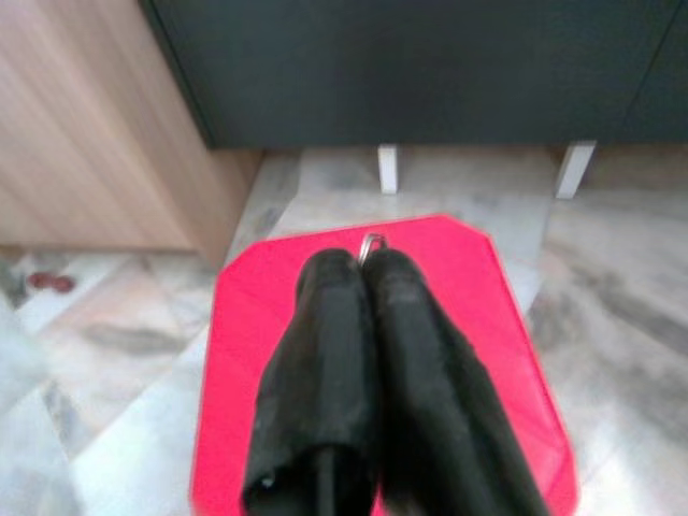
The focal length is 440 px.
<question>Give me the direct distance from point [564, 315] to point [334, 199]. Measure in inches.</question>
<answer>Roughly 22.6 inches.</answer>
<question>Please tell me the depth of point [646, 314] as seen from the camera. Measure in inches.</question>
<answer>The camera is 31.6 inches from point [646, 314].</answer>
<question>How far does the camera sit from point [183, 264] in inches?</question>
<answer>It's roughly 40.3 inches from the lens.</answer>
